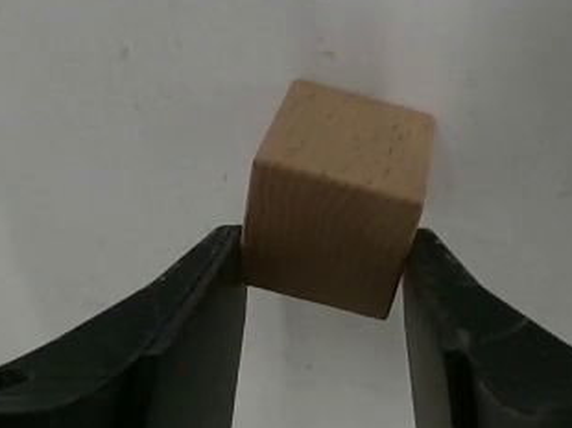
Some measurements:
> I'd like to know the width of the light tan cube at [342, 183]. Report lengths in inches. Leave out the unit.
1.1
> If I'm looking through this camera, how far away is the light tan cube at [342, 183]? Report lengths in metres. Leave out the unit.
0.118
